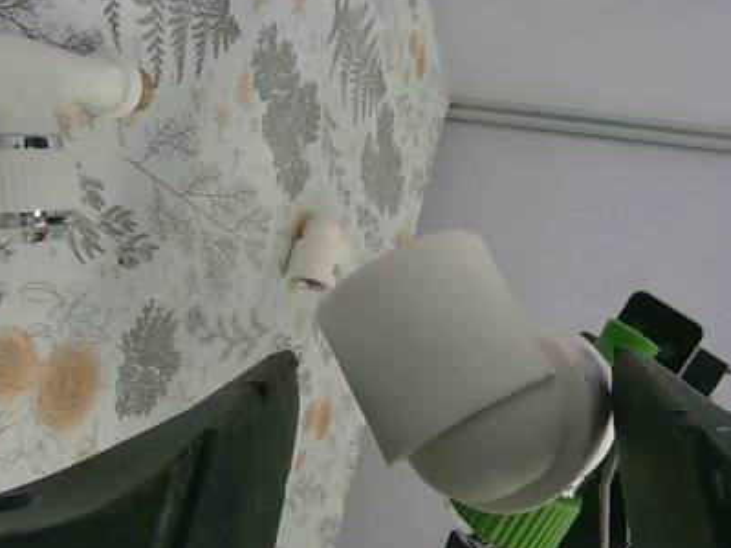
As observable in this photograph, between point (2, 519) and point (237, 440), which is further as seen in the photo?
point (237, 440)

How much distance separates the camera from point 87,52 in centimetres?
32.5

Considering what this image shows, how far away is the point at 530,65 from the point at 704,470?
0.855 metres

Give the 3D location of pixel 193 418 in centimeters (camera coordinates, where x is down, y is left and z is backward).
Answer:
(2.2, 2.6, -11.3)

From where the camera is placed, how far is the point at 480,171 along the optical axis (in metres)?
0.965

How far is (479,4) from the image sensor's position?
2.643 ft

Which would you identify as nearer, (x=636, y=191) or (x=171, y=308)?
(x=171, y=308)

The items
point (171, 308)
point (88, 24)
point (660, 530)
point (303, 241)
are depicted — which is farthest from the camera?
point (303, 241)

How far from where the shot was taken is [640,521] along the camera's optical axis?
0.117 metres

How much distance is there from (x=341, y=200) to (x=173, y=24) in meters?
0.279

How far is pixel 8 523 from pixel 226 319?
1.339 ft

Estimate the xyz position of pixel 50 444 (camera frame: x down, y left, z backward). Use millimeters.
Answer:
(77, 140, -341)

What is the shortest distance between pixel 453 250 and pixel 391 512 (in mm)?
765

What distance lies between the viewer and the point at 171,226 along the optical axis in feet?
1.321

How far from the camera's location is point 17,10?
0.288 m

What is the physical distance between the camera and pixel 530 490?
0.124 m

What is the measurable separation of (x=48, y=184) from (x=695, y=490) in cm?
24.1

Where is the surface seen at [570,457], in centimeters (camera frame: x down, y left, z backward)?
(3.2, -3.6, -12.2)

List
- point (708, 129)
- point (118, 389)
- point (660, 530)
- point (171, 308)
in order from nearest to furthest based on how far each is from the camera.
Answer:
point (660, 530), point (118, 389), point (171, 308), point (708, 129)

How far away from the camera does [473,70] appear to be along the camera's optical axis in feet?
3.017

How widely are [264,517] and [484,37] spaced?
0.816 m

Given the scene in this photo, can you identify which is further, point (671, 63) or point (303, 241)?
point (671, 63)

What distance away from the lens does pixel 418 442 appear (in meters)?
0.115
